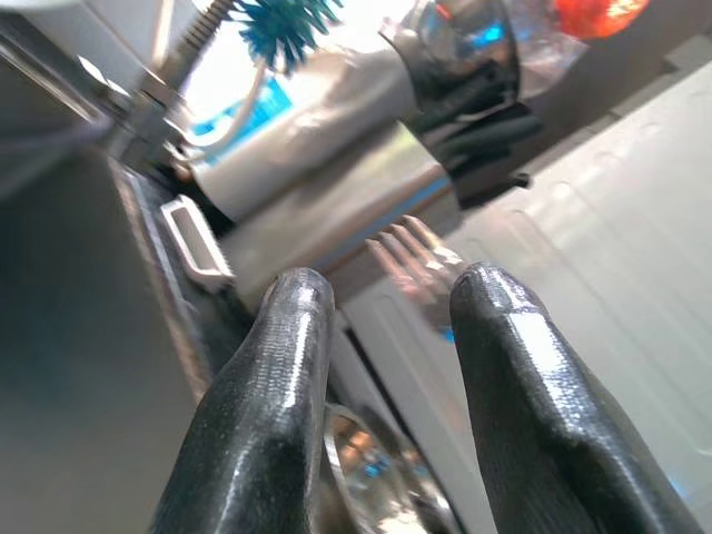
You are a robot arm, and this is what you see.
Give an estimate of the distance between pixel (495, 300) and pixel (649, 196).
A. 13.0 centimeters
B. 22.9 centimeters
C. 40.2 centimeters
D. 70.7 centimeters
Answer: D.
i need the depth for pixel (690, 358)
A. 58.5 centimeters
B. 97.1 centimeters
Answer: A.
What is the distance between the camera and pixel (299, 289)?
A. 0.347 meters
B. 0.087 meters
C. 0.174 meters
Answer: B.
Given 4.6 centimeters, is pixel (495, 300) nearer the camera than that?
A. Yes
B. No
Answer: B.
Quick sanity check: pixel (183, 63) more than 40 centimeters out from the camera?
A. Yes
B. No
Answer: B.
